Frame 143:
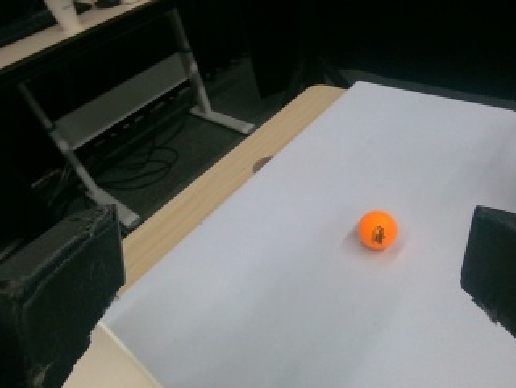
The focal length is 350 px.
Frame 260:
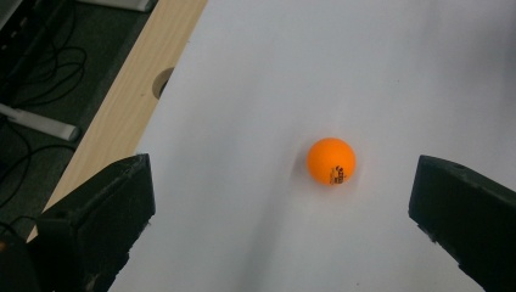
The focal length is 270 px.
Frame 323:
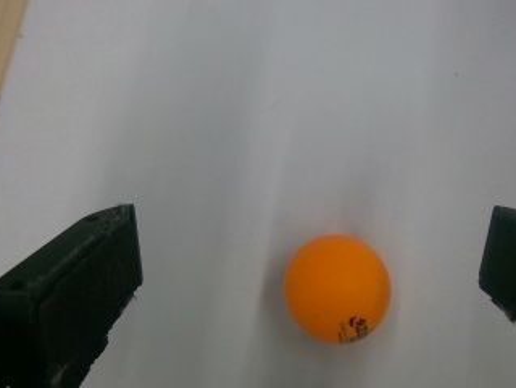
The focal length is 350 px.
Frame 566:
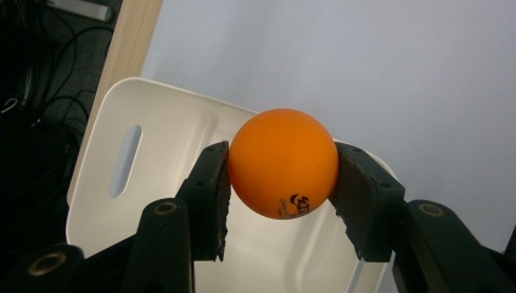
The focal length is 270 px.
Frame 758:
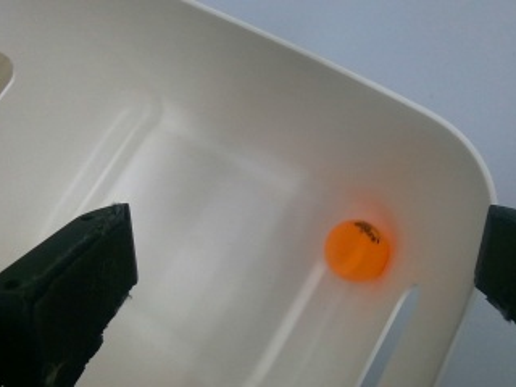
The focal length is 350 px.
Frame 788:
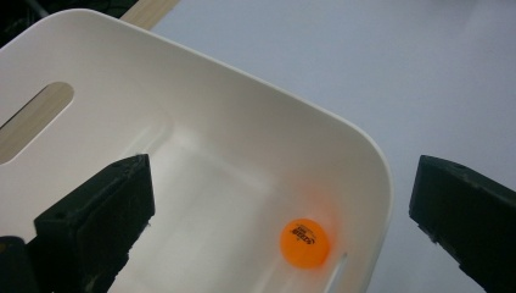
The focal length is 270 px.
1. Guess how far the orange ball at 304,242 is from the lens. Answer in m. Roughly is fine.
Roughly 0.23 metres
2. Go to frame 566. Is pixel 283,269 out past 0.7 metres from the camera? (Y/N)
N
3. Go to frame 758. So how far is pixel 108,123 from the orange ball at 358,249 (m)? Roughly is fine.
Roughly 0.22 metres
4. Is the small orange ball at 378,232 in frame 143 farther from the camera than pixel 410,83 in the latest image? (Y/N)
Y
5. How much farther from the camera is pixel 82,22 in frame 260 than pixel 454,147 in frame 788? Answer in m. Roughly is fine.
1.17 metres
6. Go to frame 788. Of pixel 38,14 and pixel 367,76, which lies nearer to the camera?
Pixel 367,76
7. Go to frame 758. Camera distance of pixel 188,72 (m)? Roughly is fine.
Roughly 0.20 metres
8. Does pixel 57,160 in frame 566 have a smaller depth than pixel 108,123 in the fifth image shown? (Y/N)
N
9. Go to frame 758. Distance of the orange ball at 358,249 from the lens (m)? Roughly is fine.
Roughly 0.23 metres
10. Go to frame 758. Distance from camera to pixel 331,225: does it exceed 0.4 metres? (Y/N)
N
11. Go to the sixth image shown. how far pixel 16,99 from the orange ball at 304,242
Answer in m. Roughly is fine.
Roughly 0.26 metres
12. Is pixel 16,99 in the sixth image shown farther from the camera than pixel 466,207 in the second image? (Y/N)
Y
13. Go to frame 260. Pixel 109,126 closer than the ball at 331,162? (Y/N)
N
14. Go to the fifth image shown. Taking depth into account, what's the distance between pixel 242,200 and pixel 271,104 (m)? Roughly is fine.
Roughly 0.10 metres
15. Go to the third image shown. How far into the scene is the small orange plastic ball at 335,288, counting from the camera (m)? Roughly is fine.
Roughly 0.12 metres
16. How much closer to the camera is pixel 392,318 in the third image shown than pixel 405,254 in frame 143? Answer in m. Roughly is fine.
0.22 metres
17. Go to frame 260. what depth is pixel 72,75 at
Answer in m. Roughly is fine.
Roughly 1.32 metres
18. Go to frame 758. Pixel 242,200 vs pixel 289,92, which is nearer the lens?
Pixel 289,92
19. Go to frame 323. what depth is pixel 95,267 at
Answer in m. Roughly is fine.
Roughly 0.07 metres
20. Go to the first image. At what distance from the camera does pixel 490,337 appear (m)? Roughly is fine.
Roughly 0.30 metres
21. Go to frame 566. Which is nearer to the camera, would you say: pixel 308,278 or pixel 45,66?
Pixel 308,278
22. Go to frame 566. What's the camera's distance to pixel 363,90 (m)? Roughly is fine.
Roughly 0.32 metres
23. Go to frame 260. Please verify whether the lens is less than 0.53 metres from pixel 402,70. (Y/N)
Y
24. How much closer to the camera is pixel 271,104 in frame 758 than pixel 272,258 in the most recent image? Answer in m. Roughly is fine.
0.06 metres
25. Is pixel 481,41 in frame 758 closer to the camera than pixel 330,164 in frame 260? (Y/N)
N
